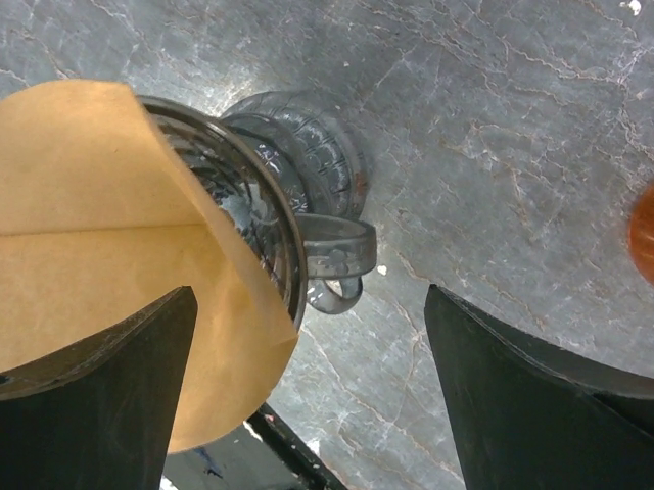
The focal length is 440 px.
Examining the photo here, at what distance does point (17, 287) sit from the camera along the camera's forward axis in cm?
13.6

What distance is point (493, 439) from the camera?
0.096m

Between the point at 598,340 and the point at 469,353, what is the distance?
0.783 ft

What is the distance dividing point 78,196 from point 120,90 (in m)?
0.048

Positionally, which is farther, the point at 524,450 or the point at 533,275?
the point at 533,275

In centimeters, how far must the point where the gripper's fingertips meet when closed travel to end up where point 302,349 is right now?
20.3

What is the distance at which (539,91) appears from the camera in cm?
25.8

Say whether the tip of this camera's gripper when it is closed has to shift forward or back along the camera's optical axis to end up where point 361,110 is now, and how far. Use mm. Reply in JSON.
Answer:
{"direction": "forward", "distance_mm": 130}

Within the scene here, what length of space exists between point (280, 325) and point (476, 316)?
5.3 cm

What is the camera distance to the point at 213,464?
1.287ft

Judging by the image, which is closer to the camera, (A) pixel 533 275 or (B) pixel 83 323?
(B) pixel 83 323

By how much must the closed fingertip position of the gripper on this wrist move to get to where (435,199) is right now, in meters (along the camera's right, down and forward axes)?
(0.076, -0.047, 0.138)

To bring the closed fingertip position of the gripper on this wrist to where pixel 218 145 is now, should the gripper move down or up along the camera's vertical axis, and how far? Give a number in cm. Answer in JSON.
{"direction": "up", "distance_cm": 4.6}

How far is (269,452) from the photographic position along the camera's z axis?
1.243ft

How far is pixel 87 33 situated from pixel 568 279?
362mm

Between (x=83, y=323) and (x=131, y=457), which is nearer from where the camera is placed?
(x=131, y=457)

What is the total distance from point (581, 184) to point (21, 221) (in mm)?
285

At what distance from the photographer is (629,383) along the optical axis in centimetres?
7.2

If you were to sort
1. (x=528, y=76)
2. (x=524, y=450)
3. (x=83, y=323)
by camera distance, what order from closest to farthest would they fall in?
(x=524, y=450) < (x=83, y=323) < (x=528, y=76)

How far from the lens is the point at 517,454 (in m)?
0.085

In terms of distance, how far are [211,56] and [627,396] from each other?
11.52 inches

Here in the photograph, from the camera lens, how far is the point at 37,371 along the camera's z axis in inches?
3.14

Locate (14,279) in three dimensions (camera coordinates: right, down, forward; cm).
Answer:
(-9.9, 1.1, 13.5)

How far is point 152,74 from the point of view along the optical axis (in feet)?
0.972

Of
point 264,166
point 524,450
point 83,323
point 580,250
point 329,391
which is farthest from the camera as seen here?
point 329,391

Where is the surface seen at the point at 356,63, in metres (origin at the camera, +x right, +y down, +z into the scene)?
(0.018, -0.112, 0.271)

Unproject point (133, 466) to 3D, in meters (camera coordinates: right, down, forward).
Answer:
(-0.044, 0.050, 0.098)
